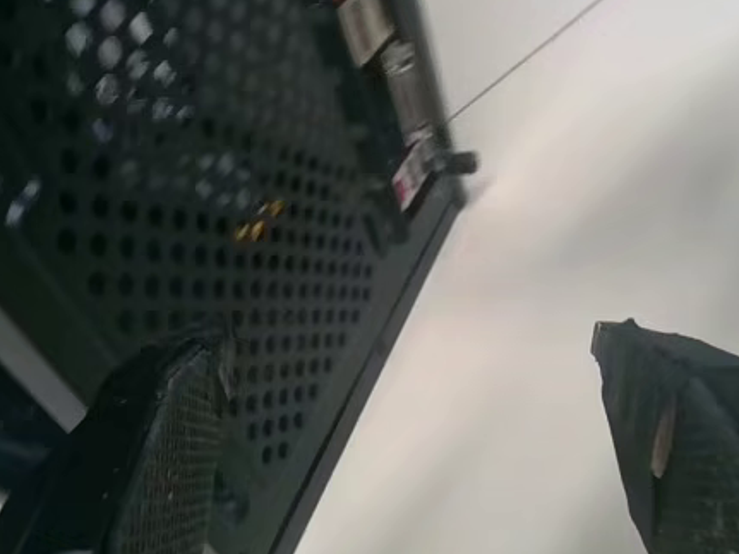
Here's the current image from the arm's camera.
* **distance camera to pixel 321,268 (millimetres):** 211
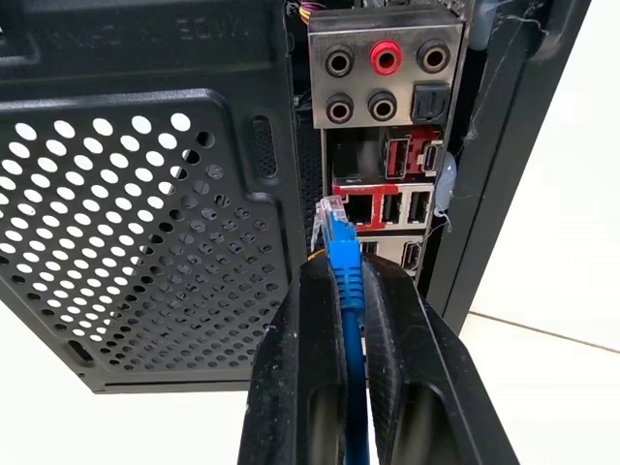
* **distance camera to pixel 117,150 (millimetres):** 107
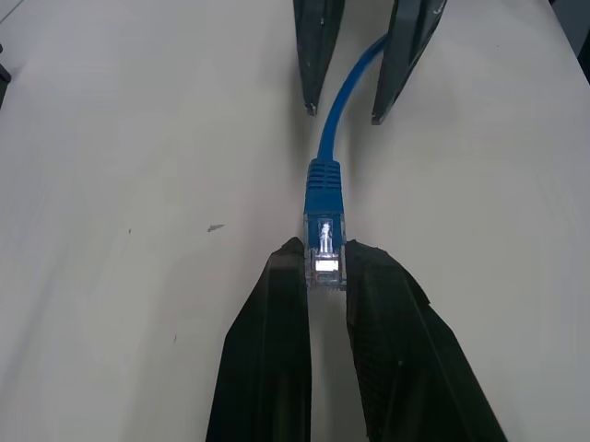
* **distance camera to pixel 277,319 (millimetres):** 68
